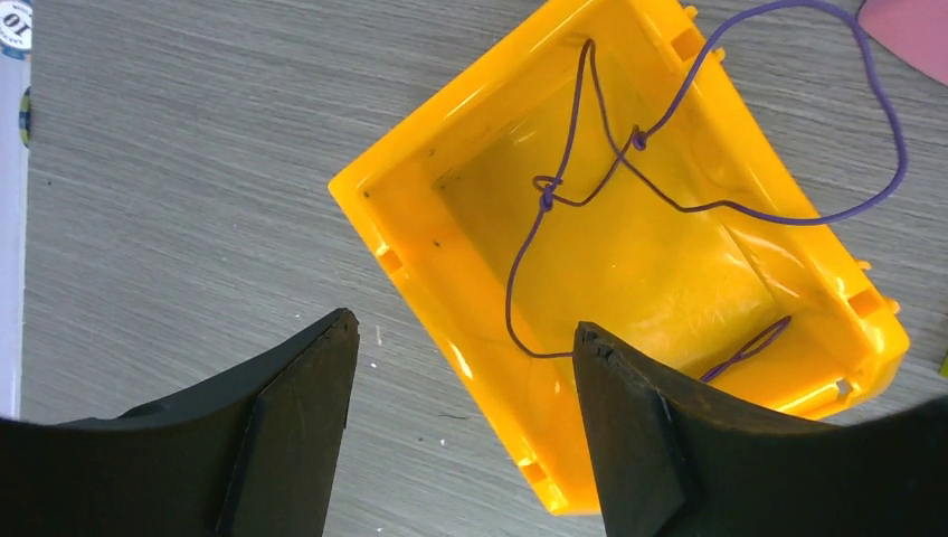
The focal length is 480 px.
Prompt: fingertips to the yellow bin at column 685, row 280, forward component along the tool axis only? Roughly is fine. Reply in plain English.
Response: To be level with the yellow bin, the gripper must still advance 2 inches.

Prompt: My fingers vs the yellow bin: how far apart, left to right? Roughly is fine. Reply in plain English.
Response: The lateral move that lines the hand up with the yellow bin is 4 inches right.

